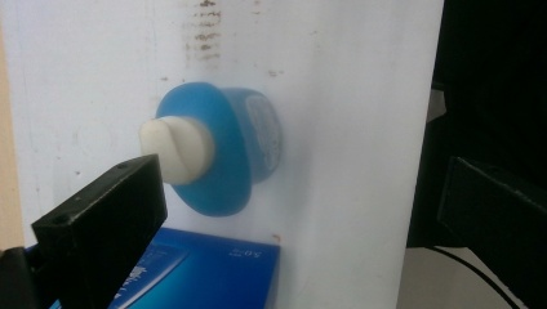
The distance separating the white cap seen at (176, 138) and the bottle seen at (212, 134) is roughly 0.9 in.
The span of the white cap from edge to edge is 1.3 in.
